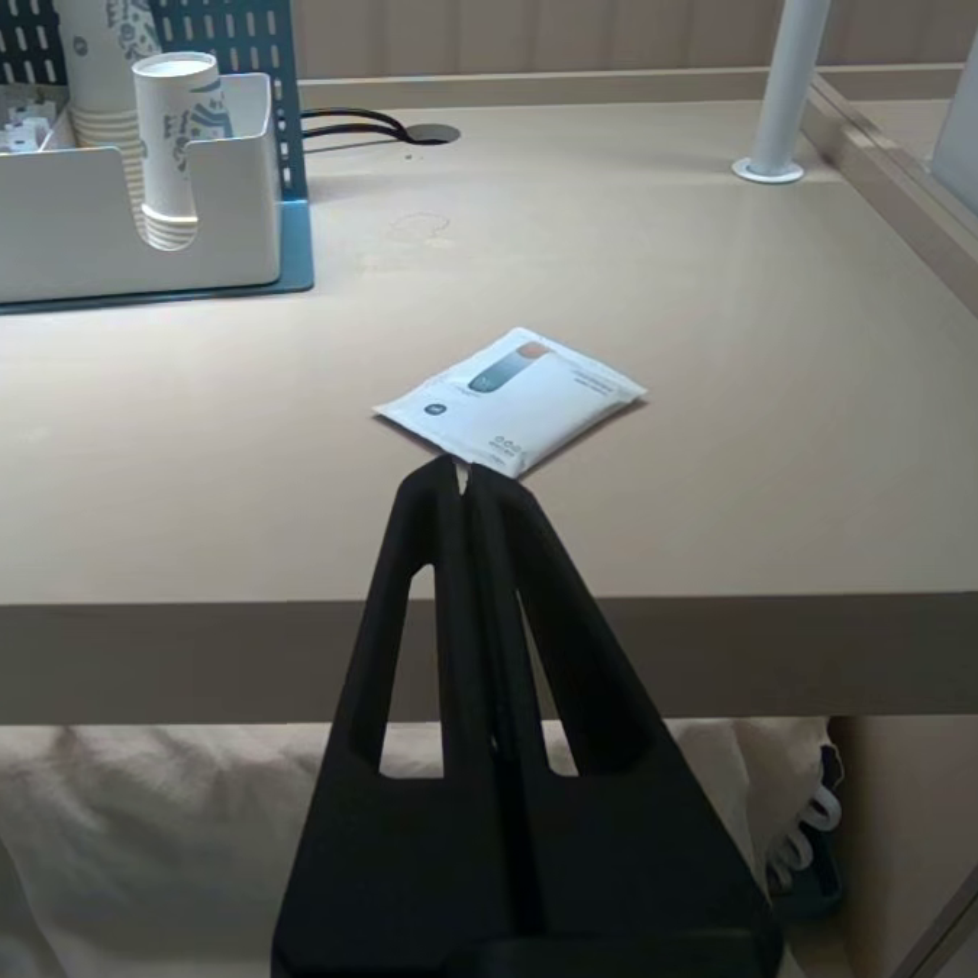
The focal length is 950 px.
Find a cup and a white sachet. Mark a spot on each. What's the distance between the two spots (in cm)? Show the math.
Cup: pixel (183, 110), depth ≈ 60.0 cm
White sachet: pixel (512, 403), depth ≈ 54.7 cm
Offset across the image ≈ 27.9 cm
Depth offset = 60.0 - 54.7 = 5.3 cm
Straight-line distance = √(offset across the image² + depth offset²) = √(27.9² + 5.3²) = 28.4 cm
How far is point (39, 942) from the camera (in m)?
0.816
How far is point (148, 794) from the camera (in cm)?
78.2
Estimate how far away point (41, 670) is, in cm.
47.7
